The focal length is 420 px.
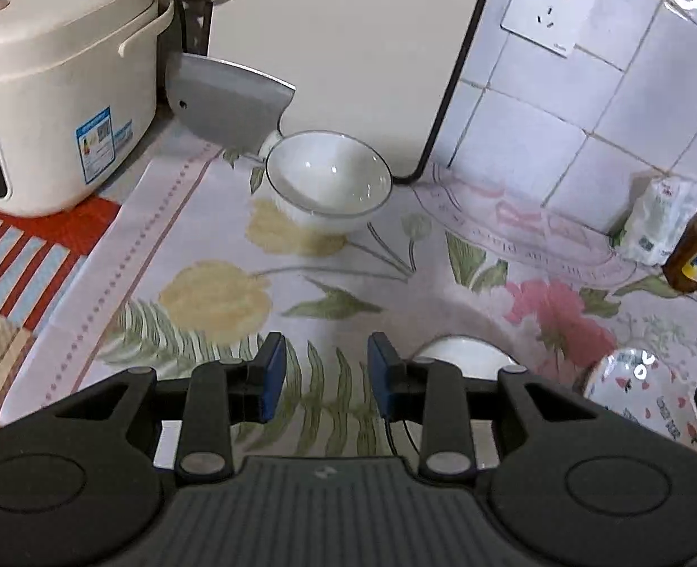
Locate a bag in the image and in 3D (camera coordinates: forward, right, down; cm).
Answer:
(660, 218), at (44.9, 42.8, -7.6)

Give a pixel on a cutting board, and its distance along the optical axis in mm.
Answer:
(357, 10), 346 mm

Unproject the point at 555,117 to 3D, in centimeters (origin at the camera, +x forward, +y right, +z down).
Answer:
(43.1, 25.3, -19.3)

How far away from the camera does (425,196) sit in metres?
0.472

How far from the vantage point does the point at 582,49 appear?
35.6 cm

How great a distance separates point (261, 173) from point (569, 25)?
37.5cm

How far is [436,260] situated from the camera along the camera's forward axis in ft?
1.393

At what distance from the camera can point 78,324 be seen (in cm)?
29.4

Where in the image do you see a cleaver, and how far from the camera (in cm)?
[228, 105], 42.2 cm

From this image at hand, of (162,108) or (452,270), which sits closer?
(452,270)

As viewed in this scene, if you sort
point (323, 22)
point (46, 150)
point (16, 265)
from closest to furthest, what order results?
1. point (46, 150)
2. point (16, 265)
3. point (323, 22)

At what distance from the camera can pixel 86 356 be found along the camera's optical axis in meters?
0.282

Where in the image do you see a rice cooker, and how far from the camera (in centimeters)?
(37,105), 23.2 centimeters

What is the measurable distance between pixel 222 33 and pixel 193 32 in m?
0.036

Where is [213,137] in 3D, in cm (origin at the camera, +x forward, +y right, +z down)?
(44.4, -15.5, -16.6)

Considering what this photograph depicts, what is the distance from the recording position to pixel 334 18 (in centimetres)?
35.5

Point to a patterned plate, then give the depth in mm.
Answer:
(638, 392), 352 mm

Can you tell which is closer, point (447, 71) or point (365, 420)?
point (365, 420)

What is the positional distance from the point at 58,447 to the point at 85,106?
0.327 m

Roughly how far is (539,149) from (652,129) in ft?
0.544

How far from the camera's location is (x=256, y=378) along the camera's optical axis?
0.343ft

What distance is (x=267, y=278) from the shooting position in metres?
0.366
